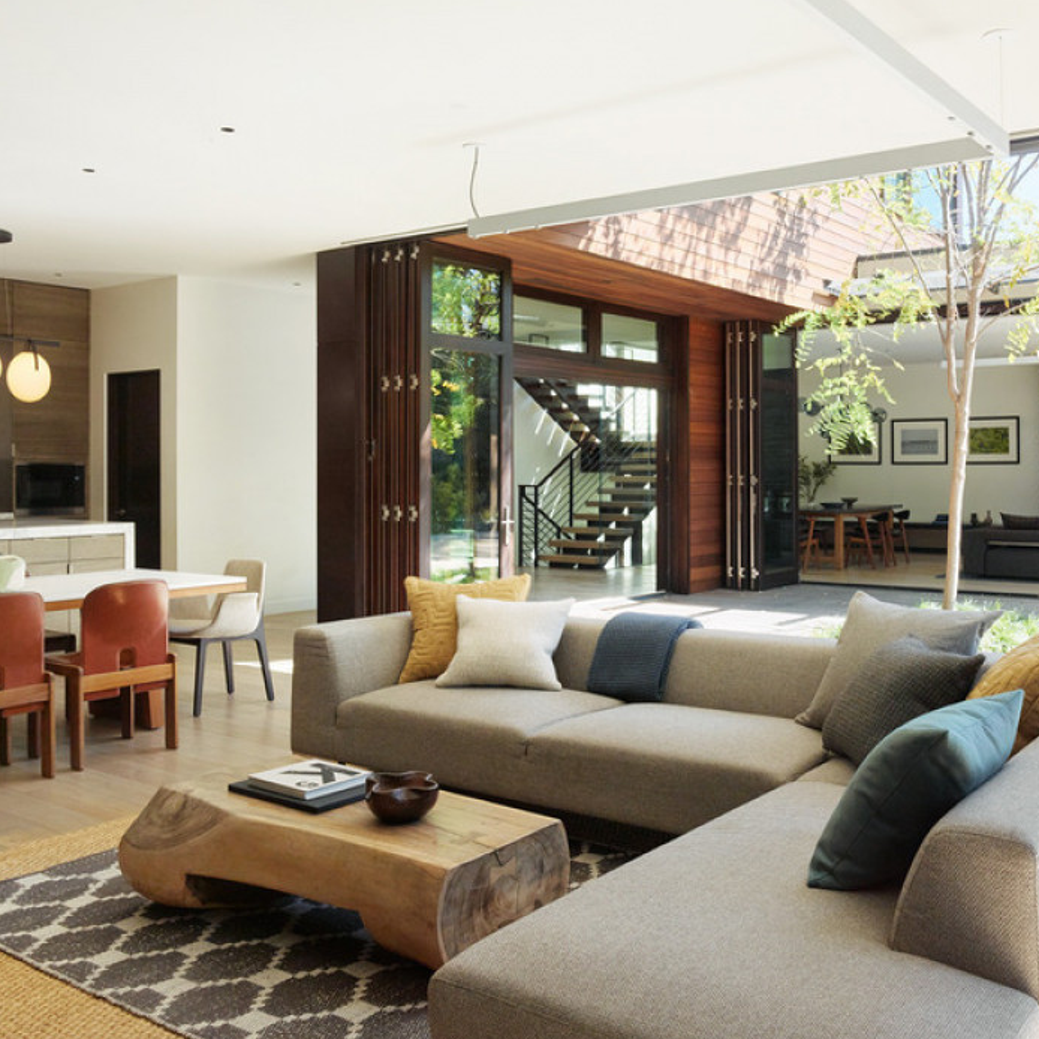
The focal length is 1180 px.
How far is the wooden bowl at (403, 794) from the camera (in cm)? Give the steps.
Endpoints: (366, 797), (438, 797)
Physical size ≈ 18.1 cm
Apparent size = 438 - 366 = 72 px
Distance from the camera = focal length · physical size / apparent size = 1180 · 18.1 / 72 = 296.6 cm
